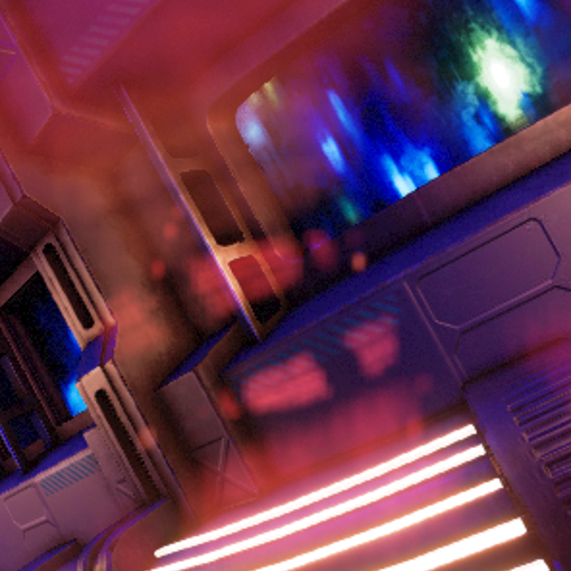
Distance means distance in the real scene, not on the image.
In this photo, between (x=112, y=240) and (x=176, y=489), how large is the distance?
1.49 m

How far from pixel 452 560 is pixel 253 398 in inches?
52.3

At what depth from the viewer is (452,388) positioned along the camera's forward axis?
277 centimetres

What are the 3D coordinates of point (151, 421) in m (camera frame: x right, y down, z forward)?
(-0.72, 0.74, 3.23)

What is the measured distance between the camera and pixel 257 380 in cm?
313

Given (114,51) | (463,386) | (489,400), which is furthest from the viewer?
(114,51)

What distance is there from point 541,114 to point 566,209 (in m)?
0.97

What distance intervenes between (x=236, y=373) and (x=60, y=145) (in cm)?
163

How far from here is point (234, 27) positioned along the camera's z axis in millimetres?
3388

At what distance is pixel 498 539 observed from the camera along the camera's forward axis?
6.86ft

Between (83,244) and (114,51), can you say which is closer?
(114,51)

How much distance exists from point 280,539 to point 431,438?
2.44 ft

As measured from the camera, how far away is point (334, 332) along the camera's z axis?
290 cm

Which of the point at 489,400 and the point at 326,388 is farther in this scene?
the point at 326,388

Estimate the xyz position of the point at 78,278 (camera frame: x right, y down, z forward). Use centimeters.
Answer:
(-117, -2, 345)

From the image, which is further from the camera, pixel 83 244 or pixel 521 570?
pixel 83 244

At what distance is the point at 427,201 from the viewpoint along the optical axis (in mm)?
3278

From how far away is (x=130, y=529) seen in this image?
2.96 metres

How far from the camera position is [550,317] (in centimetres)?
265

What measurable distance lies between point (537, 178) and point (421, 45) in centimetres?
103

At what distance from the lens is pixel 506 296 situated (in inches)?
106

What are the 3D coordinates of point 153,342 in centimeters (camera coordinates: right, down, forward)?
(-76, 34, 351)

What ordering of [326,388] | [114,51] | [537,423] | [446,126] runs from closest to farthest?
[537,423] < [326,388] < [114,51] < [446,126]
